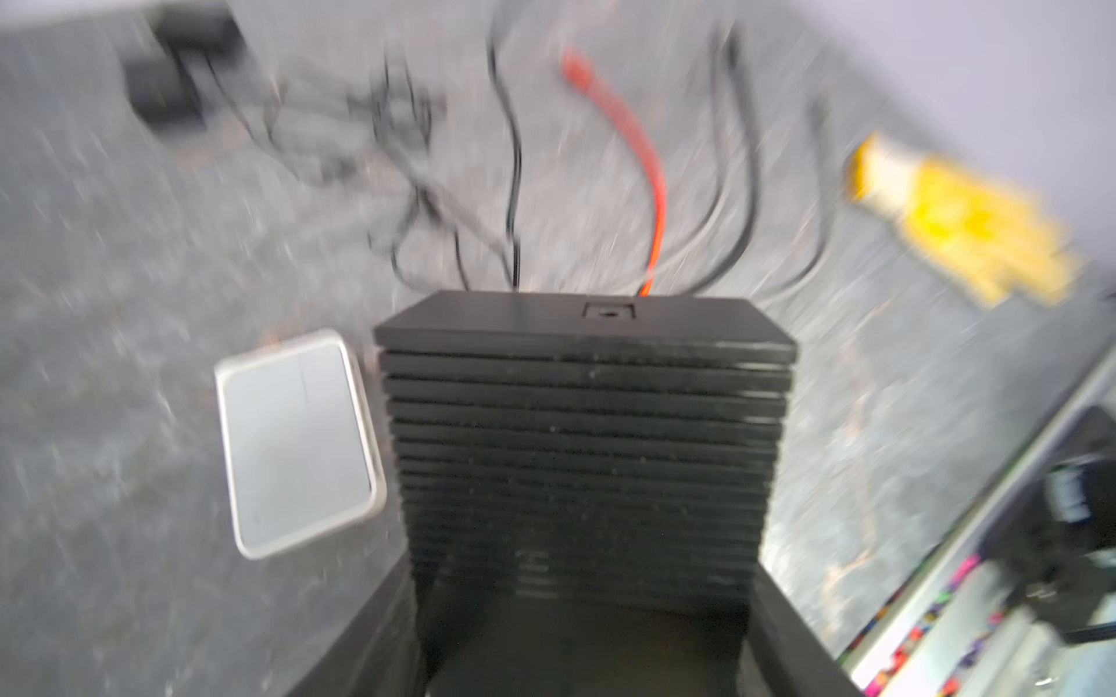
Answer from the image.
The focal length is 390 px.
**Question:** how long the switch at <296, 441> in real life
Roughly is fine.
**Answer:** 110 mm

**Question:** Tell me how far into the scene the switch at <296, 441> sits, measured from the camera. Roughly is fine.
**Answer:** 222 mm

